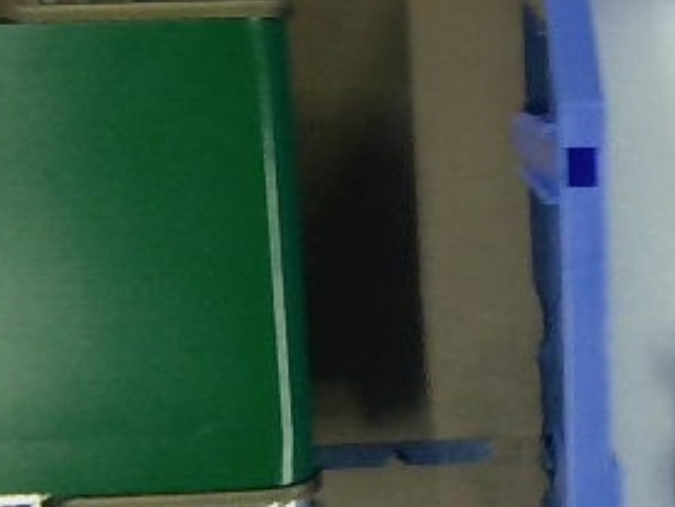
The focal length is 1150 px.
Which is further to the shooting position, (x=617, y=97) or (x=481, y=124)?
(x=481, y=124)

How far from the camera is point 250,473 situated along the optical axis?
371mm

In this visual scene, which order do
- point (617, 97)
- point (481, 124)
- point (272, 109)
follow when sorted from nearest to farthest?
1. point (272, 109)
2. point (617, 97)
3. point (481, 124)

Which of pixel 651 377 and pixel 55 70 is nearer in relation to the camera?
pixel 55 70

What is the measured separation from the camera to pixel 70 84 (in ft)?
1.164

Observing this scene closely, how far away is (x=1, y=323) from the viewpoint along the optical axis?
1.214 feet

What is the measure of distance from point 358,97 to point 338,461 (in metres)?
0.140

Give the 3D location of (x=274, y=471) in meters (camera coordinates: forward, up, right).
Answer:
(0.370, -0.070, -0.020)

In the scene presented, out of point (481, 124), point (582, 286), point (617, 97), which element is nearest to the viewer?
point (582, 286)

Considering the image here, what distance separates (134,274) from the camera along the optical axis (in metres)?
0.366

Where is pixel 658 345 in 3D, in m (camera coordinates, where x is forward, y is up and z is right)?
(0.396, -0.033, 0.113)

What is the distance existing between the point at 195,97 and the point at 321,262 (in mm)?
100

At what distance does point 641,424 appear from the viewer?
40.1 centimetres

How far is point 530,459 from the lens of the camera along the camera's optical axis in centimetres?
44.0

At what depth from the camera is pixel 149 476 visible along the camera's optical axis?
37.4 cm

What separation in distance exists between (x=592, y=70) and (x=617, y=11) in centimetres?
10.3

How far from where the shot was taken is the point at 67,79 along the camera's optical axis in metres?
0.355

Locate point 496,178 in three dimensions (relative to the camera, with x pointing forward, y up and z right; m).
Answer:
(0.421, 0.028, 0.059)

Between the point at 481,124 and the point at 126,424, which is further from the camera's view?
the point at 481,124

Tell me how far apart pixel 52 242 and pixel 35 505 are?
0.088 meters

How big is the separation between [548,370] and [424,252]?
0.064 meters

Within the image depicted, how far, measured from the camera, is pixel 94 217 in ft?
1.193

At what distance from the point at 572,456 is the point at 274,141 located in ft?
0.436
